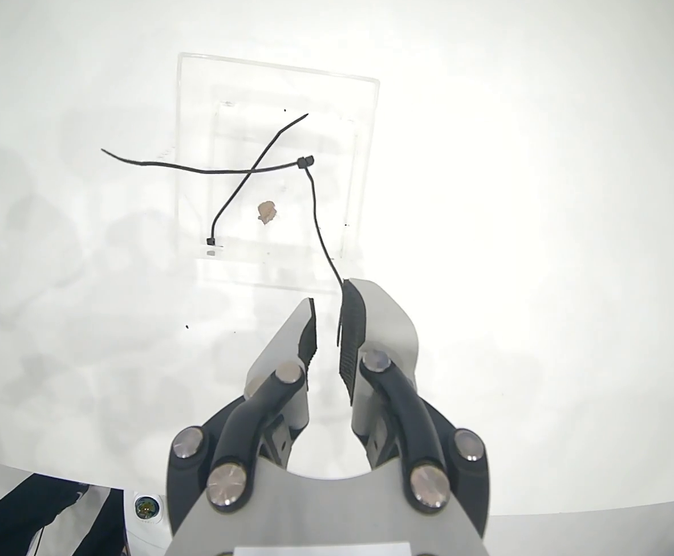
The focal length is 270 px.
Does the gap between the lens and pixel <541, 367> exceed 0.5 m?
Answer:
No
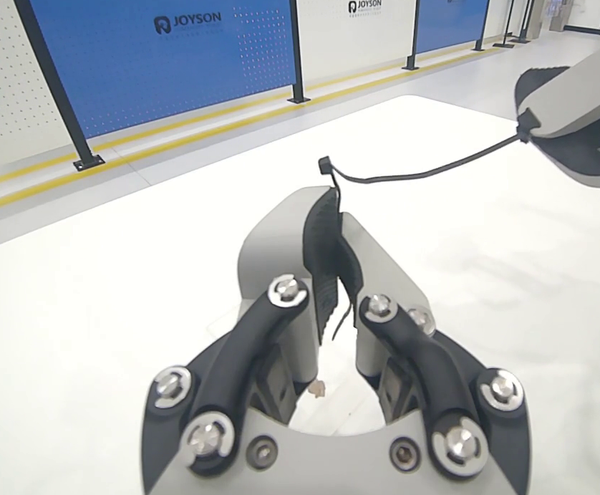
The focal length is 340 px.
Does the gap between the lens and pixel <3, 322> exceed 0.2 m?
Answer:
Yes
